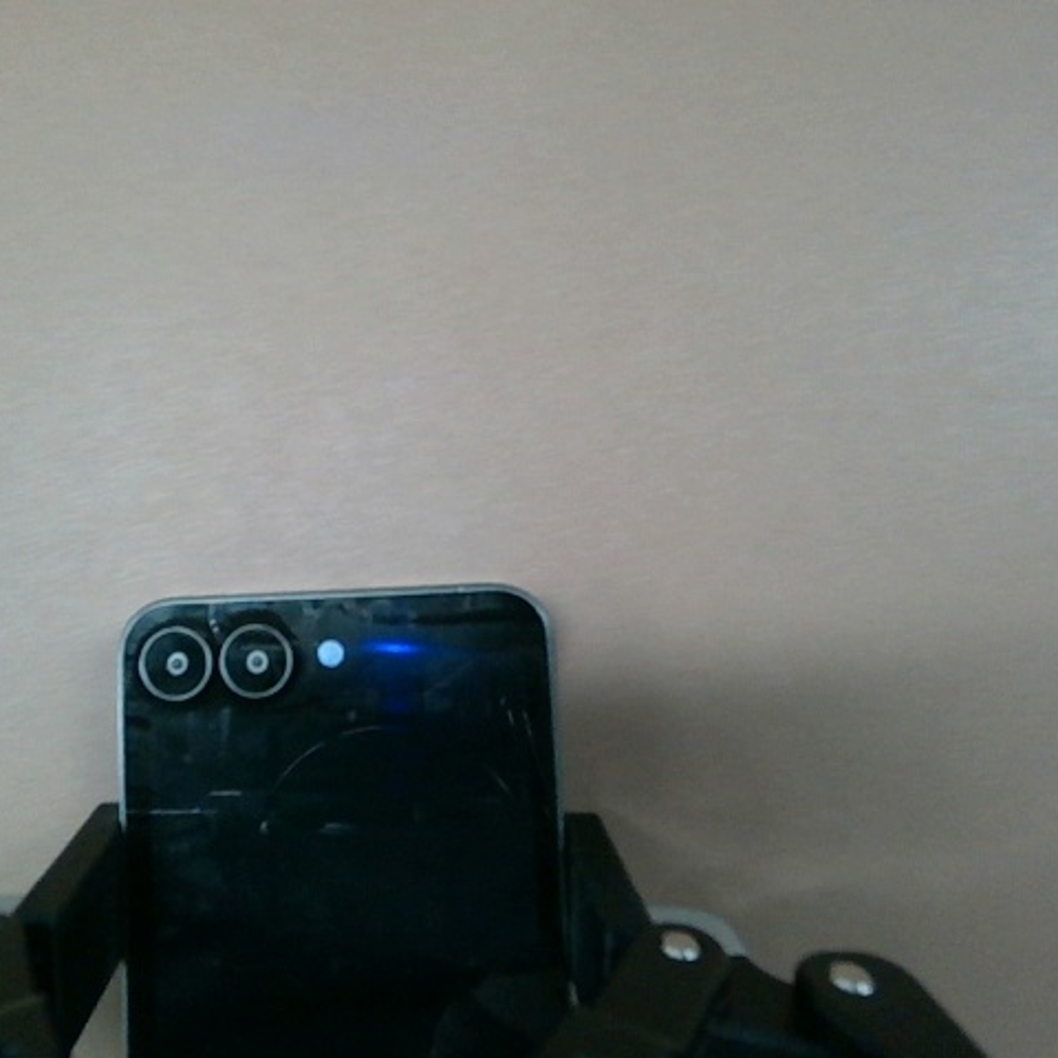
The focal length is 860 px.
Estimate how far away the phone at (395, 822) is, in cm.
14.5
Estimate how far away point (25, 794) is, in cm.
15.4
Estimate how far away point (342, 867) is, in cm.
14.1
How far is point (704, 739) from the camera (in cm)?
15.0
